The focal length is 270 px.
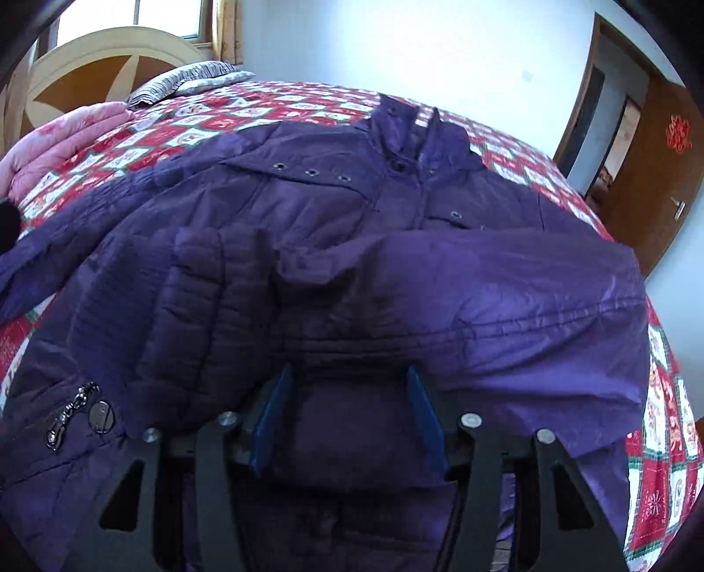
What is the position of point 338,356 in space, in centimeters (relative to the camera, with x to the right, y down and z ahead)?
(-0.2, 2.2, 10.7)

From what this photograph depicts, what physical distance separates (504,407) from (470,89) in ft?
6.980

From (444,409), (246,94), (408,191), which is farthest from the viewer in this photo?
(246,94)

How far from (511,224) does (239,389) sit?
0.263 meters

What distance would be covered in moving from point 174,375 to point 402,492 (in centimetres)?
9.3

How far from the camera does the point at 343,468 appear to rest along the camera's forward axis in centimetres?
8.5

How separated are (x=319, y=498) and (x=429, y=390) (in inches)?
2.29

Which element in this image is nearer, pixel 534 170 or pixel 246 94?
pixel 534 170

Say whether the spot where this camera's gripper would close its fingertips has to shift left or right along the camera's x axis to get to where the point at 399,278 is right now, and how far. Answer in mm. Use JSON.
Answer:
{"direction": "right", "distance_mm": 22}

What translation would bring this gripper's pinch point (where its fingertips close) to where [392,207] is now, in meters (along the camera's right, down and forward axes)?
(0.039, -0.113, 0.083)

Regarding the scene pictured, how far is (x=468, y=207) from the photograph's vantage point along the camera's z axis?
22.4cm

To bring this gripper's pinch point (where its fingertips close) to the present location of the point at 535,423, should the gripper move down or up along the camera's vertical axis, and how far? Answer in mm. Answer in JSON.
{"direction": "down", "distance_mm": 21}

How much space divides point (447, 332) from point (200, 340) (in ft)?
0.312

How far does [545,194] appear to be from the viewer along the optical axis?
0.390 meters

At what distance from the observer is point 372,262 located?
11.5cm

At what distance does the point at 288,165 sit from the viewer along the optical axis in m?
0.221

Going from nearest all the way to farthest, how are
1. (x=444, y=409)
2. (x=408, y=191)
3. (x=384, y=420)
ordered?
1. (x=444, y=409)
2. (x=384, y=420)
3. (x=408, y=191)

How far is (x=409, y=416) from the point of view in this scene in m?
0.099

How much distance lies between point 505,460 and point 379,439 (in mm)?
51

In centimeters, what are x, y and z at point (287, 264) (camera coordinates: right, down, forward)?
(-2.4, -1.5, 11.3)

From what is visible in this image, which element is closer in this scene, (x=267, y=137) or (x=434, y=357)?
(x=434, y=357)

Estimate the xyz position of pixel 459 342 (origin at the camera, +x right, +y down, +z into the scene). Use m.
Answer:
(0.048, 0.018, 0.105)

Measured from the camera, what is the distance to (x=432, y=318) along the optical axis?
0.107 metres

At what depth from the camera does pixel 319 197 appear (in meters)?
0.201

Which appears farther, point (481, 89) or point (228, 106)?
point (481, 89)

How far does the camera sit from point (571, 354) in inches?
3.62

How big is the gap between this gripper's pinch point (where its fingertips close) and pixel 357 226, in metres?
0.108
